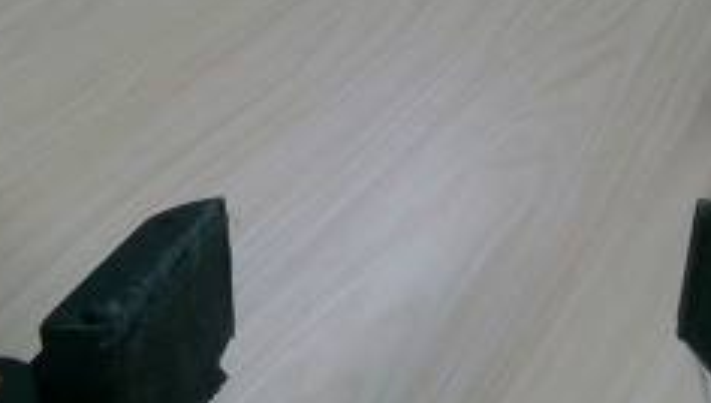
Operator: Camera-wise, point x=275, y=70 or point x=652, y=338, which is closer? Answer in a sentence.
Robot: It looks like point x=652, y=338 is nearer.
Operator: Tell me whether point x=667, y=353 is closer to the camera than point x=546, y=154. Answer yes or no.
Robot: Yes.
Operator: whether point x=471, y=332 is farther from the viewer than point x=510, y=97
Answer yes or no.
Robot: No.
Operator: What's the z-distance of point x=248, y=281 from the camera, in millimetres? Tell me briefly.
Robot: 275 millimetres from the camera.
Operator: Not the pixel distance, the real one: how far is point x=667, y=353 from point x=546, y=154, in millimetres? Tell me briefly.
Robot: Straight line: 108 millimetres.
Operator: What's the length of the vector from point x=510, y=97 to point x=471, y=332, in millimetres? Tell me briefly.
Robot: Straight line: 135 millimetres.
